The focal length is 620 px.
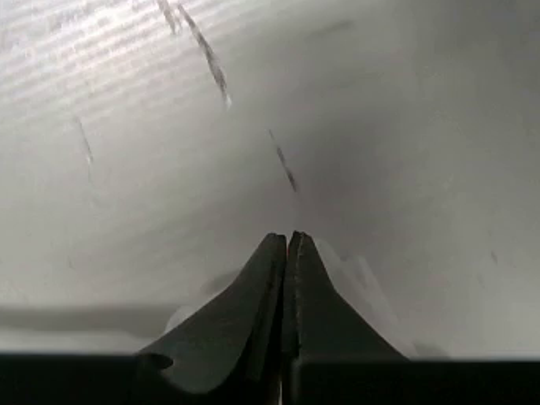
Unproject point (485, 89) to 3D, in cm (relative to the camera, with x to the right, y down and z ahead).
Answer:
(5.7, -3.0, 15.7)

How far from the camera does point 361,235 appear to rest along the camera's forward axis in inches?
6.59

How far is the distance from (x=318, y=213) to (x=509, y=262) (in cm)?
5.6

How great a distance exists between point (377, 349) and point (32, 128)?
113 mm

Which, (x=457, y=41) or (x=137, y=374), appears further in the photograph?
(x=457, y=41)

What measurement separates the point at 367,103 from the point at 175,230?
0.199 feet

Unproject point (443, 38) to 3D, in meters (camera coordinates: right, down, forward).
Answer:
(0.044, -0.042, 0.154)

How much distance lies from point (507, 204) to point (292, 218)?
0.060m

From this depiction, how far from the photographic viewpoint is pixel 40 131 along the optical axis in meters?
0.159

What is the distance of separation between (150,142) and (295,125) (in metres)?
0.037

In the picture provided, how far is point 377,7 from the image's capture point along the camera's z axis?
152 mm

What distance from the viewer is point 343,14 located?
0.152 metres

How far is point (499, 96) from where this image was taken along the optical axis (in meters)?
0.158

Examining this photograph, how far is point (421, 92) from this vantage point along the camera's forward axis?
0.516 ft

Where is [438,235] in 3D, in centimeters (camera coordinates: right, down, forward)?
(4.7, 0.9, 16.8)

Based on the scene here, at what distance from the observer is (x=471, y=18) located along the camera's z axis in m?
0.152

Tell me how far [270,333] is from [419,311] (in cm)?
9.2

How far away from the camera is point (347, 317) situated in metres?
0.095

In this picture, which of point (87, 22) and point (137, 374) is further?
point (87, 22)

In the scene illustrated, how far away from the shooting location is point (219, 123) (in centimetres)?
15.9
